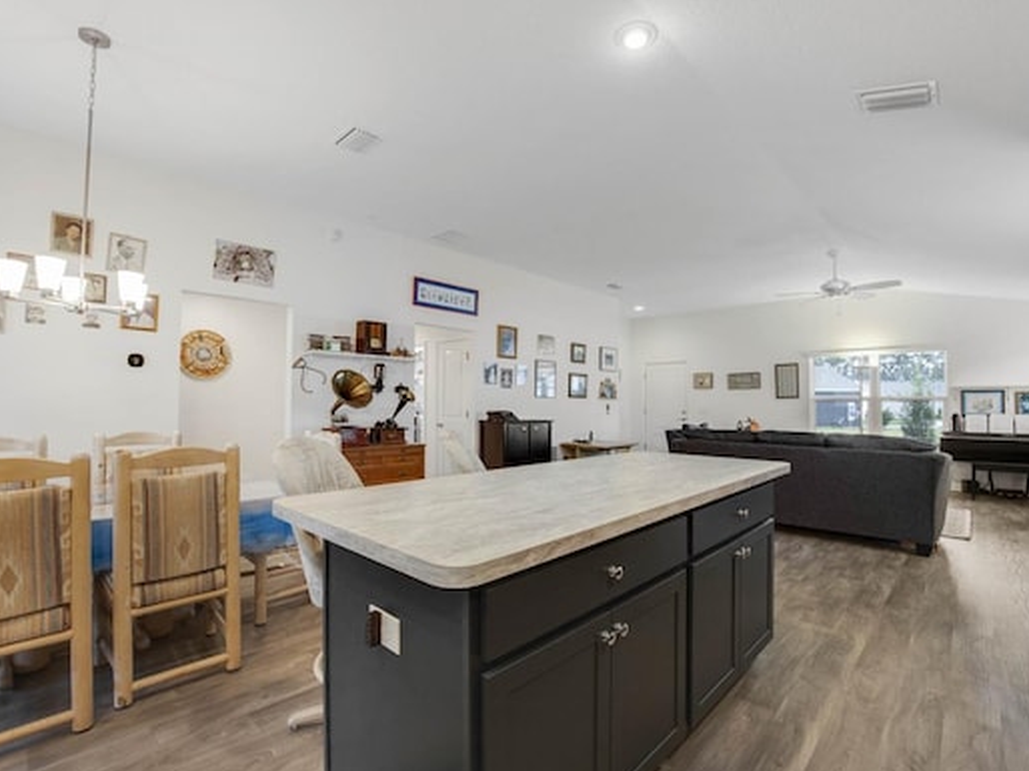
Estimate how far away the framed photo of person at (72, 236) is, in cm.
350.4
